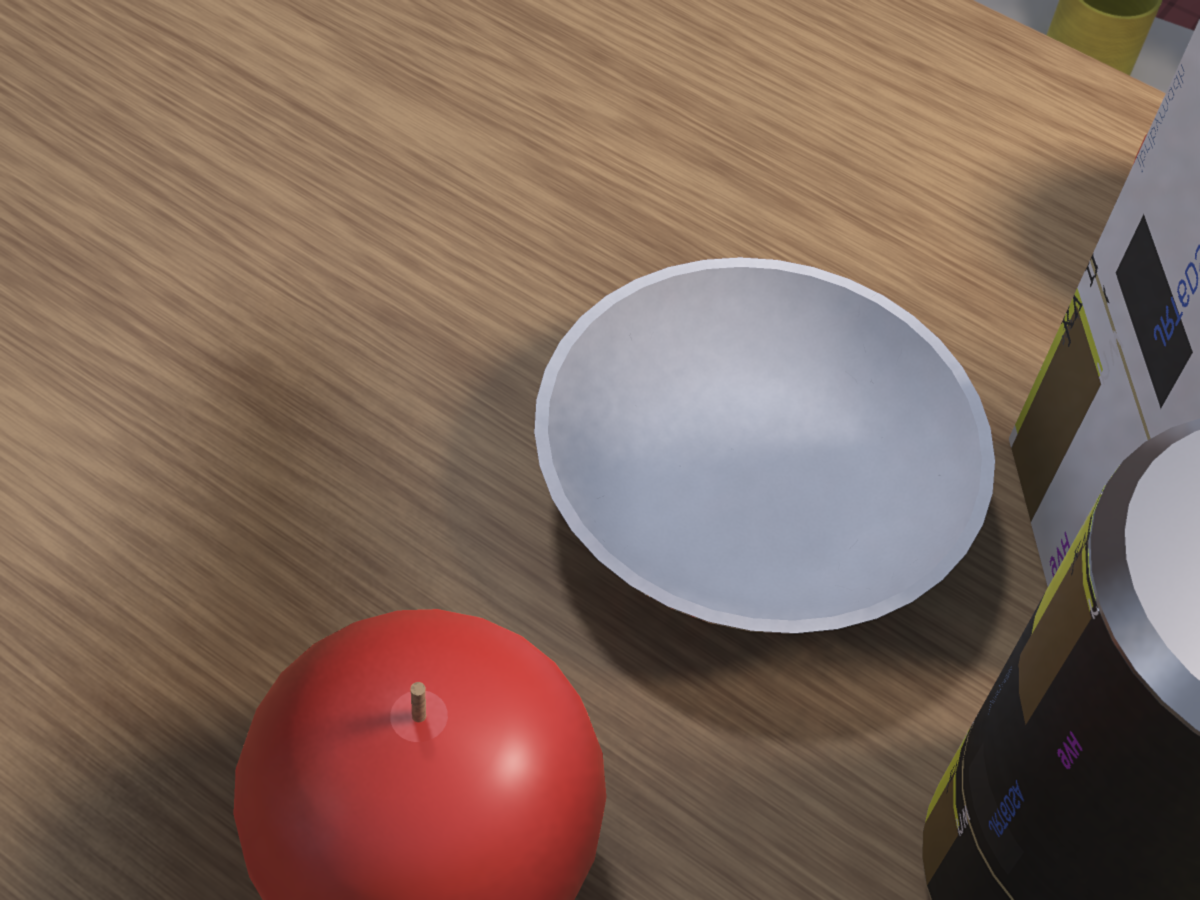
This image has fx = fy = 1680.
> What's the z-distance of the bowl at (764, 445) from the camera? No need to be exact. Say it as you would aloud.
Sixteen inches
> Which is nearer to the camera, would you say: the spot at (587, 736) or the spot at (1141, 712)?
The spot at (1141, 712)
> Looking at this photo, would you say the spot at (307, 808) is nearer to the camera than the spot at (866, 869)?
Yes
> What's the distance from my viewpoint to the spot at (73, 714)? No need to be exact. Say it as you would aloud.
Fourteen inches
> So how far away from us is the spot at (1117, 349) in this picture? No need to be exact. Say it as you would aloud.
Fourteen inches
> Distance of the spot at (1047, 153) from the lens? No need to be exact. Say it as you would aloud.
Nineteen inches
